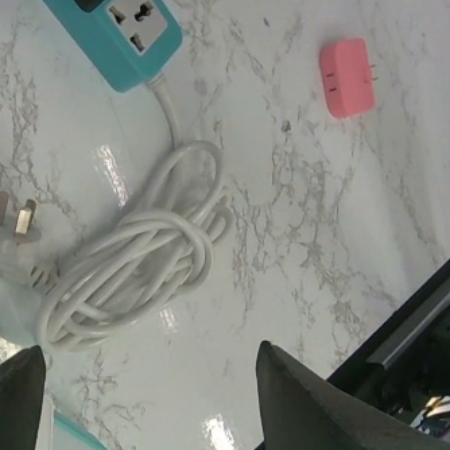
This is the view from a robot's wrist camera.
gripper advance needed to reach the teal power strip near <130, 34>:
24 centimetres
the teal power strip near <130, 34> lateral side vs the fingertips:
left
